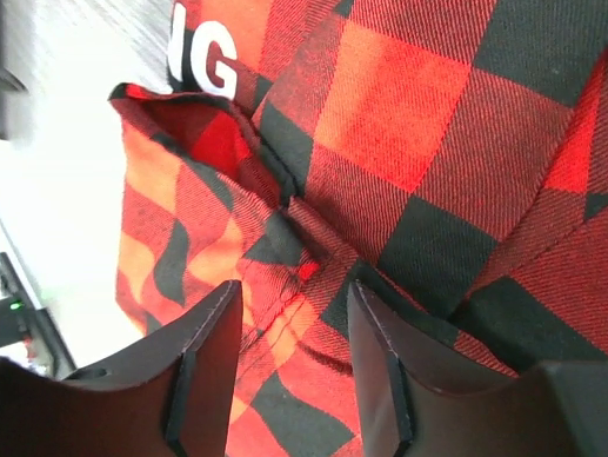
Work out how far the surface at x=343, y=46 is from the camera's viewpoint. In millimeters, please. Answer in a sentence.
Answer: The surface at x=343, y=46 lies at roughly 138mm from the camera.
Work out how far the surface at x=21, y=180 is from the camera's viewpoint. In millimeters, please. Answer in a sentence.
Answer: The surface at x=21, y=180 lies at roughly 507mm from the camera.
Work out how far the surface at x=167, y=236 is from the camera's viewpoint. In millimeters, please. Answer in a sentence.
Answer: The surface at x=167, y=236 lies at roughly 236mm from the camera.
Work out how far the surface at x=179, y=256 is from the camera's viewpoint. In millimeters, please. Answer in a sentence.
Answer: The surface at x=179, y=256 lies at roughly 227mm from the camera.
